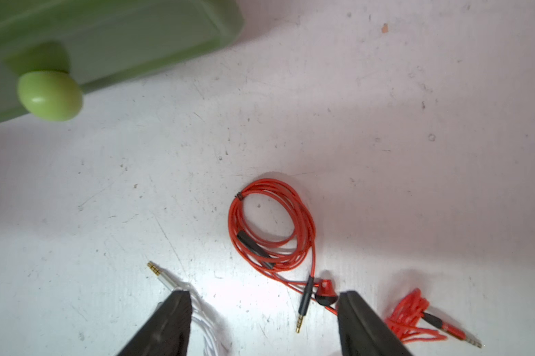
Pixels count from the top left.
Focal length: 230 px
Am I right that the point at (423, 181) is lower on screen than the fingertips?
No.
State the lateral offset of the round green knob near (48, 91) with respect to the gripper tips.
About 0.105 meters left, I think.
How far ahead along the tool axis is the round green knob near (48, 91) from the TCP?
Looks like 0.049 meters.
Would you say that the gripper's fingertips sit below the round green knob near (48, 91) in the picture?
Yes.
